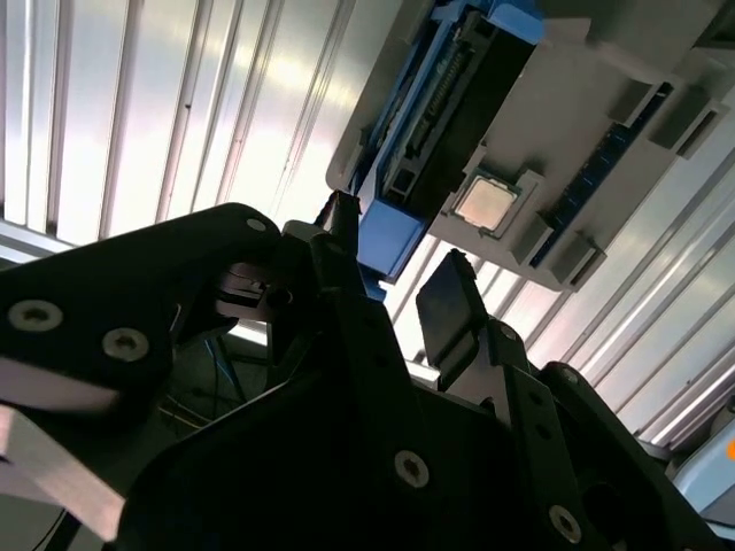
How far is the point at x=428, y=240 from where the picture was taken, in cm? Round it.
35 cm.
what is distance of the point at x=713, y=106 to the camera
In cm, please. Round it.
The camera is 27 cm from the point at x=713, y=106.
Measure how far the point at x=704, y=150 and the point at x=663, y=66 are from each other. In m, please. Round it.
About 0.20 m.
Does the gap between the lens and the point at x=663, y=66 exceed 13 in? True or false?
False
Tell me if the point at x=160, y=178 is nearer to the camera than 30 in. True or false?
True
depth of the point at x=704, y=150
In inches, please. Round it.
Its depth is about 12 in.
